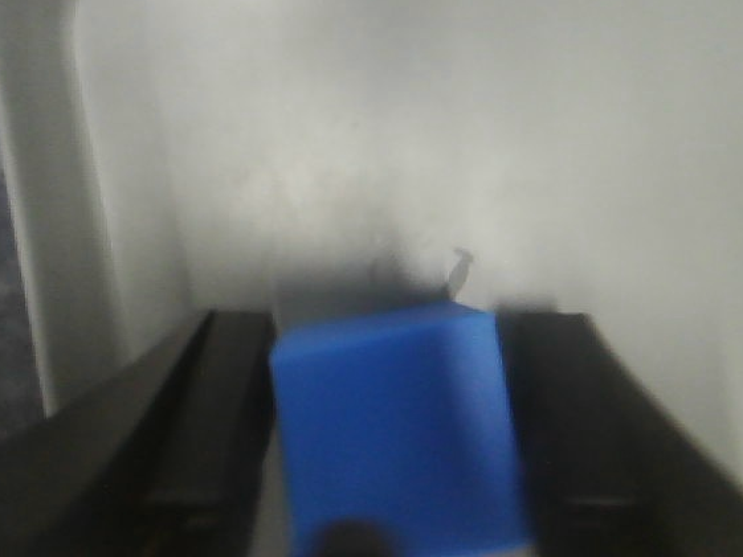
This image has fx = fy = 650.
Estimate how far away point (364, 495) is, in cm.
9.2
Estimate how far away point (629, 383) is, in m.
0.093
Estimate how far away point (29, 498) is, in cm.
6.3
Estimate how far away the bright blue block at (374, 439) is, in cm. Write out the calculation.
Physical size: about 3.3 cm
Edge pixels: (284, 451), (510, 422)
Apparent size = sqrt((510 - 284)^2 + (451 - 422)^2) = 228 px
Distance from the camera = focal length * physical size / apparent size = 650 * 3.3 / 228 = 9.4 cm
